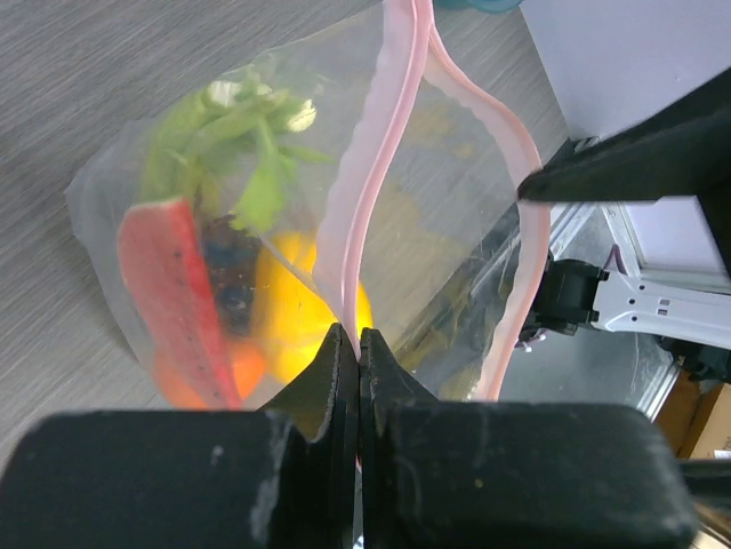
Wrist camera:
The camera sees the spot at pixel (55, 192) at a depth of 34.9 cm.
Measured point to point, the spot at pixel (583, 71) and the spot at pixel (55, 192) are 69.7 cm apart.
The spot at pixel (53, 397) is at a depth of 36.1 cm.
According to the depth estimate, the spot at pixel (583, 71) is 66.7 cm from the camera.
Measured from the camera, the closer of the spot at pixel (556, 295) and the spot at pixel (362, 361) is the spot at pixel (362, 361).
